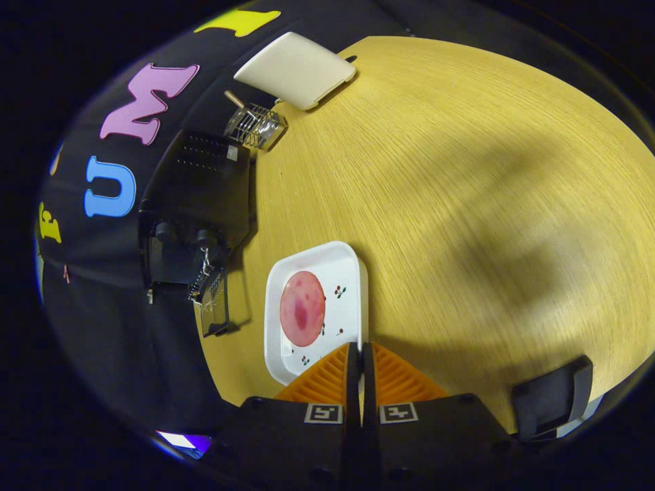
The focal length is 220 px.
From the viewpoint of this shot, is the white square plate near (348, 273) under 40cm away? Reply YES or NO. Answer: YES
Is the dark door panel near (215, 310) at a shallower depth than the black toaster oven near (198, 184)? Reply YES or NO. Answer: NO
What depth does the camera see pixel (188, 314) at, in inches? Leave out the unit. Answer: 36.8
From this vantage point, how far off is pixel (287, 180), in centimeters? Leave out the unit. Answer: 32.2
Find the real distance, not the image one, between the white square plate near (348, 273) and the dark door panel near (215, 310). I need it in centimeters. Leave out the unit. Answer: 32.0
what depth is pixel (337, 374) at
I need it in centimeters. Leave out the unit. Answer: 10.0
